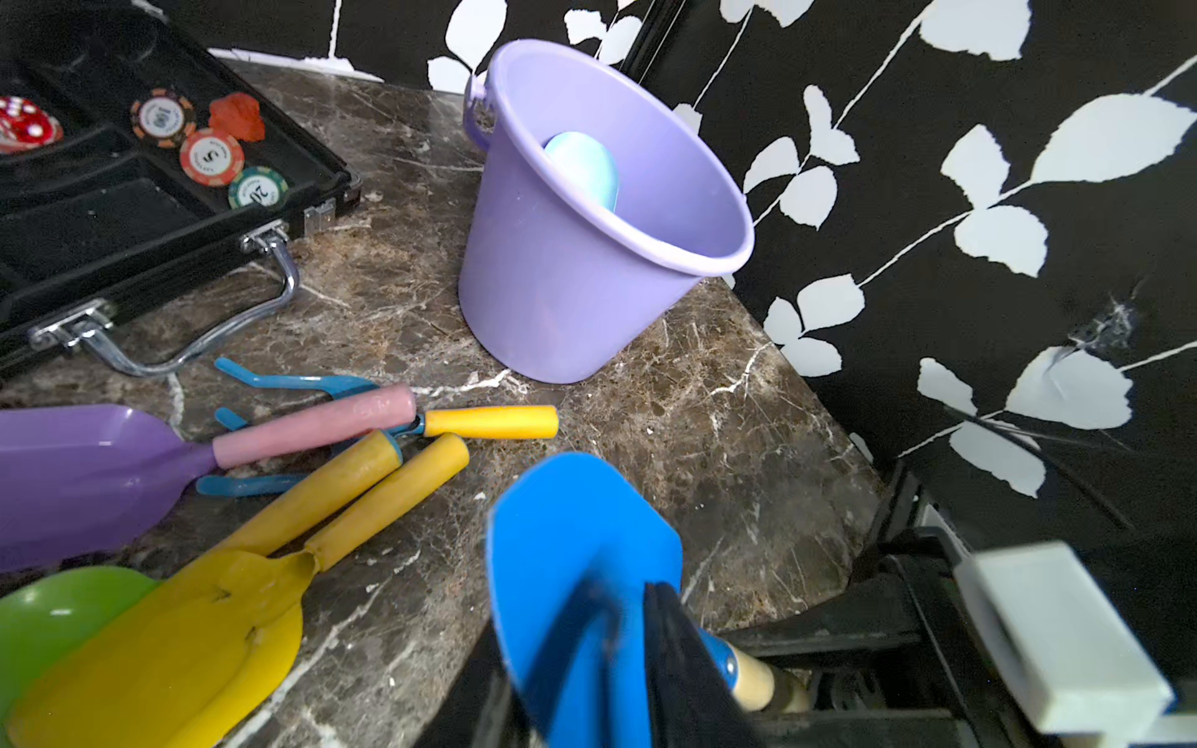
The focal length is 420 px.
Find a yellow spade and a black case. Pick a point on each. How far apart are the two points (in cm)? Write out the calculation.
Yellow spade: at (159, 684), depth: about 17.1 cm
Black case: at (118, 235), depth: about 26.0 cm
Gap across the image: about 23.0 cm
Depth gap = 26.0 - 17.1 = 8.9 cm
Distance = sqrt(gap across the image^2 + depth gap^2) = sqrt(23.0^2 + 8.9^2) = 24.7 cm
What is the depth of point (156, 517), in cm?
20.5
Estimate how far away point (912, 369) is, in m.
0.586
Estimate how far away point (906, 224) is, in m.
0.550
